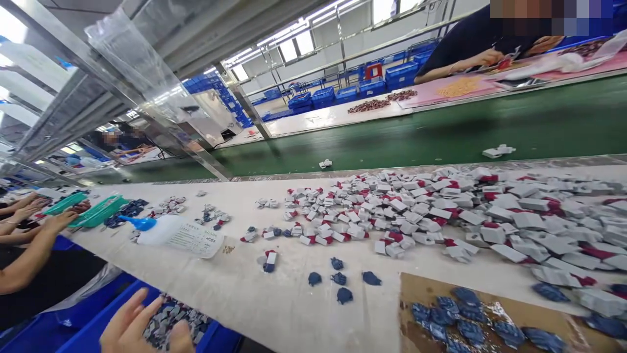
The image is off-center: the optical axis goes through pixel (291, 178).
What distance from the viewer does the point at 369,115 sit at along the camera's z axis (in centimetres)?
68.8

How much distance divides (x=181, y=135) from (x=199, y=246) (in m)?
0.407

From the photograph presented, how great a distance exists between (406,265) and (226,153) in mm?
1133

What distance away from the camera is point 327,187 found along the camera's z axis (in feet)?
1.311

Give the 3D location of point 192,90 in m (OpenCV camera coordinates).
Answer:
(-1.731, -2.038, 2.700)

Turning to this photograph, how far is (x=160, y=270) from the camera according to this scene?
0.370 meters

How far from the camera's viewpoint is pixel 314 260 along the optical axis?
27.9 centimetres

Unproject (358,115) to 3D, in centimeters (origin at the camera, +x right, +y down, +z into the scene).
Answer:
(31.1, -39.2, 72.8)

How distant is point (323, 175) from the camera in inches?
18.30

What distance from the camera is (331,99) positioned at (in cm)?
329.5

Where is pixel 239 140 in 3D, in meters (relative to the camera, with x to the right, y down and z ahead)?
(-0.374, -0.364, 1.107)

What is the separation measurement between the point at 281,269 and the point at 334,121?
803 millimetres

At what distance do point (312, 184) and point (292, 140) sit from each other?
49.7 centimetres

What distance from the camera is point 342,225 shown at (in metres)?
0.294

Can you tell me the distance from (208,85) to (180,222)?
3.360 meters

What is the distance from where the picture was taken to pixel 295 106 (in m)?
3.316

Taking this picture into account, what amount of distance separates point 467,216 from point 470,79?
926mm

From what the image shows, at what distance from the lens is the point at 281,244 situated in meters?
0.326
